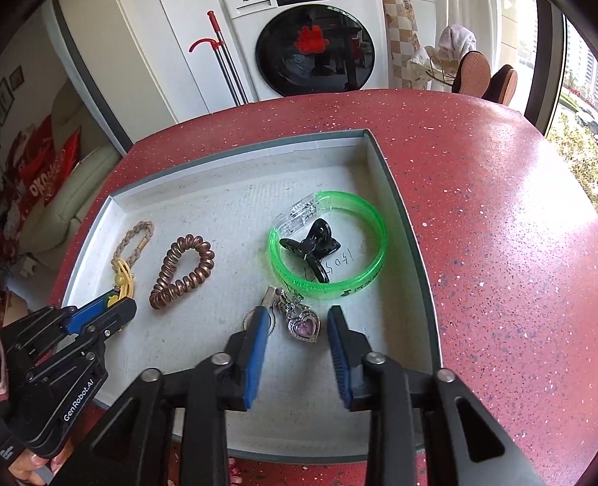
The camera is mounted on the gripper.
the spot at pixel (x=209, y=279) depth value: 0.158 m.
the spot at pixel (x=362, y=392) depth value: 0.061 m.
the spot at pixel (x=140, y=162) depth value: 0.327 m.
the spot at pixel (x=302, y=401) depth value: 0.106 m.
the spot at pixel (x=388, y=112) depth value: 0.250 m.
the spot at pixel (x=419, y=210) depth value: 0.163 m.
